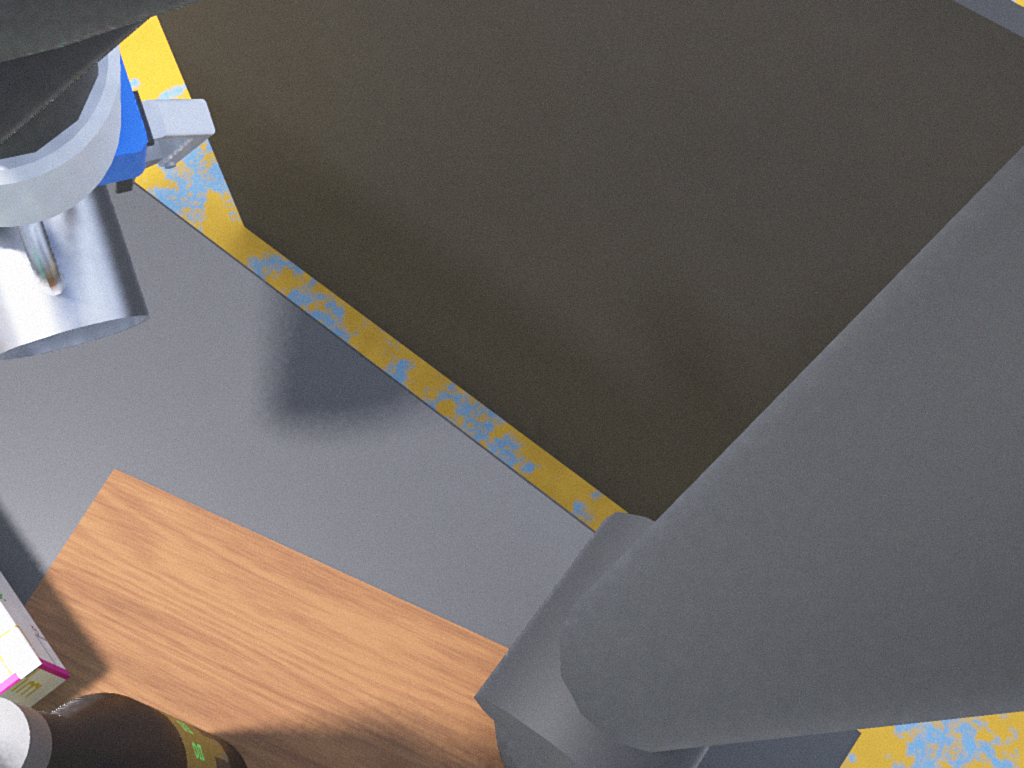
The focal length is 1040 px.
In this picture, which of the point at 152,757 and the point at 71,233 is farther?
the point at 71,233

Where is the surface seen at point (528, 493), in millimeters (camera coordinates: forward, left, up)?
(593, -9, -63)

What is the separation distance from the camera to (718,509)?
183 millimetres

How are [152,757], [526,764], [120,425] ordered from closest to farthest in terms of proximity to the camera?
1. [152,757]
2. [526,764]
3. [120,425]

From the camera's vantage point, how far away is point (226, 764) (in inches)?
19.11

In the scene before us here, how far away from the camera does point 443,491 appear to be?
593mm

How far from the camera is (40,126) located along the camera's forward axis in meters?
0.257

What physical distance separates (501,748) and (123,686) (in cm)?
20.5

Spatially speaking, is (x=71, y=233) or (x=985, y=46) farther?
(x=985, y=46)

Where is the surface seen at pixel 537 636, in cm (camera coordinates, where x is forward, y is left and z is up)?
(37.9, -0.9, -9.2)

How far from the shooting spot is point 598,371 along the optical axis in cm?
125.2

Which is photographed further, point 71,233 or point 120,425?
point 120,425

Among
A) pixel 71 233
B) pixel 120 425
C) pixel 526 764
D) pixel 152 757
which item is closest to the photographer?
pixel 152 757

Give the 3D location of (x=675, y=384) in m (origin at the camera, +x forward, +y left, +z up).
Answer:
(1.142, -0.180, -0.001)

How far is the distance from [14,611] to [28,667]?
3.9cm

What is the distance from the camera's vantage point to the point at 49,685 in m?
0.538

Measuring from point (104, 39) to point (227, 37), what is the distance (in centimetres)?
112.2

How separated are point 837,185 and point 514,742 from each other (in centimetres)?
45.7

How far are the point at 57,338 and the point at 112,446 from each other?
5.00 inches

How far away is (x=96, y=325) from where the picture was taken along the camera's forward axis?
1.637 feet

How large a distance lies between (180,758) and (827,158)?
562 mm

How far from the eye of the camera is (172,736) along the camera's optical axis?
1.357 ft

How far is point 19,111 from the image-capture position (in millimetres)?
202
